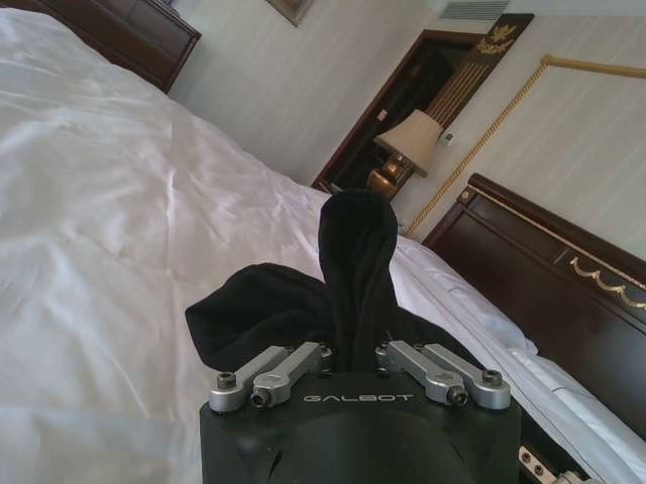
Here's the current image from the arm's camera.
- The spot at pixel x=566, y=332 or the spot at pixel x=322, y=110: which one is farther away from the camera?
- The spot at pixel x=322, y=110
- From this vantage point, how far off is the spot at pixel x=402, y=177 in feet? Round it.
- Roughly 9 feet
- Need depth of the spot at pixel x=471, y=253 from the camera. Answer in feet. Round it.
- Roughly 7 feet
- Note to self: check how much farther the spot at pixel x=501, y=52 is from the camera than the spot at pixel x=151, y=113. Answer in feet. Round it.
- Roughly 5 feet
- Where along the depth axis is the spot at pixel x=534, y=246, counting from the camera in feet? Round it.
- Roughly 6 feet
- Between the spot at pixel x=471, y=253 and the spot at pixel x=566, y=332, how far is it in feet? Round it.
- Roughly 2 feet
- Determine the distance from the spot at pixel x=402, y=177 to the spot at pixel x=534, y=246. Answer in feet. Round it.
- Roughly 4 feet
